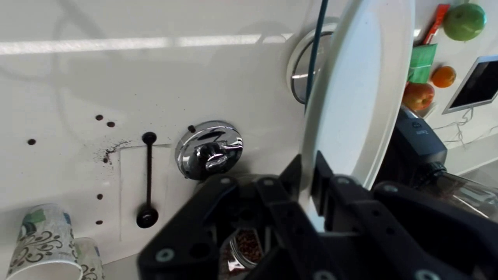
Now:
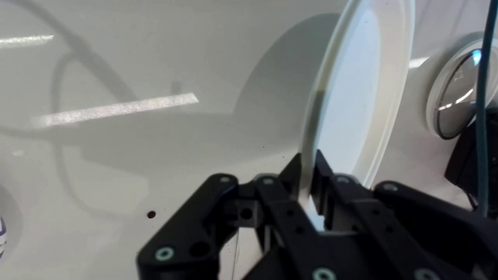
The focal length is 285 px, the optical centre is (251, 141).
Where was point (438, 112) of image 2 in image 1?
[292, 80]
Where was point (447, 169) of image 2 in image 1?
hidden
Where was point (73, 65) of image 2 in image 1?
out of view
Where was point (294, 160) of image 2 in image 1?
on the gripper
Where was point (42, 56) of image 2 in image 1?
out of view
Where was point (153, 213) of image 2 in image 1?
[33, 142]
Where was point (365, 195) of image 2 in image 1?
on the gripper
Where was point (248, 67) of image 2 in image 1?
[110, 26]
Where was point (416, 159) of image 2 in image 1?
[285, 118]
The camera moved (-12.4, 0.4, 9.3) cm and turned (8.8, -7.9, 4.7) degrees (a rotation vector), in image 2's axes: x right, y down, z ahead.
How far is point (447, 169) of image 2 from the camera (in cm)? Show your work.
Match in image 1: hidden, so can't triangulate
Depth by eye ≈ 52.0 cm
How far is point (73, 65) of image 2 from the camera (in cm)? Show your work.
Match in image 1: out of view, so can't triangulate
Depth by eye ≈ 22.6 cm
